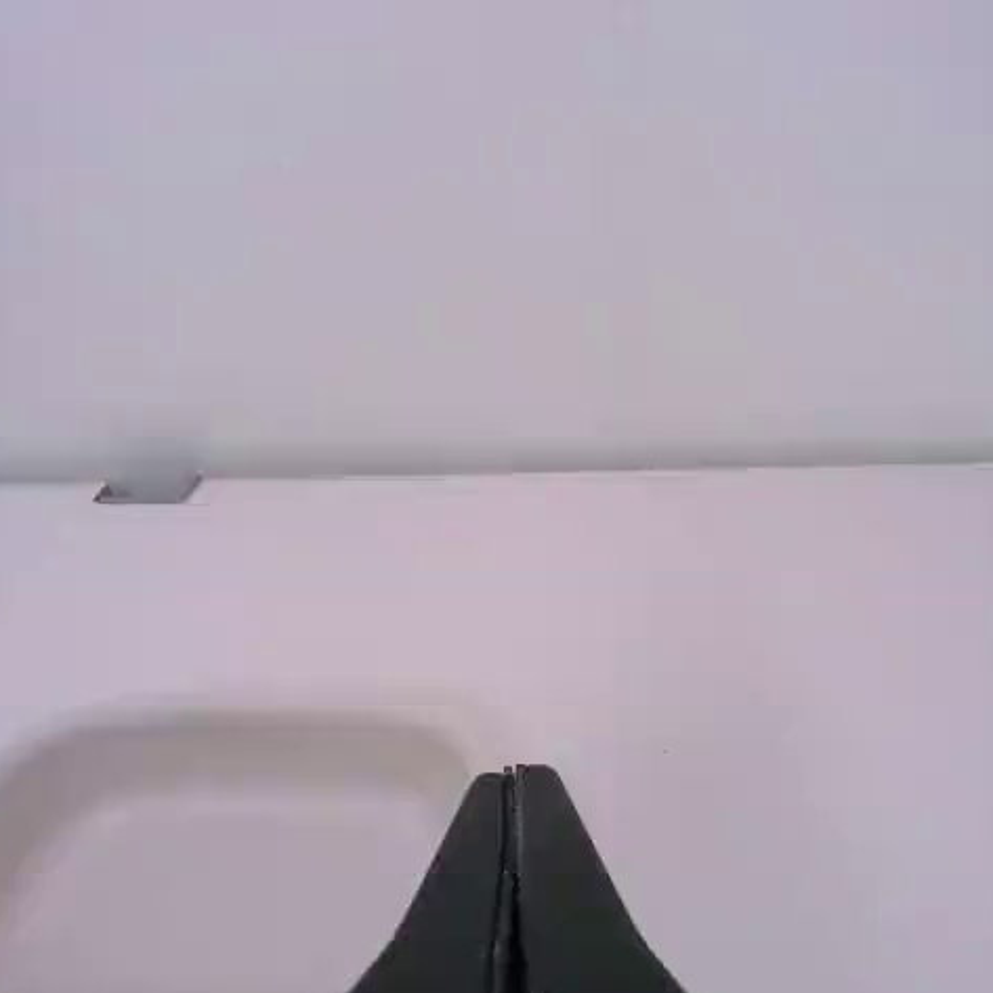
[INFO] fingertips to the white dish near [219, 842]: 0.265 meters.
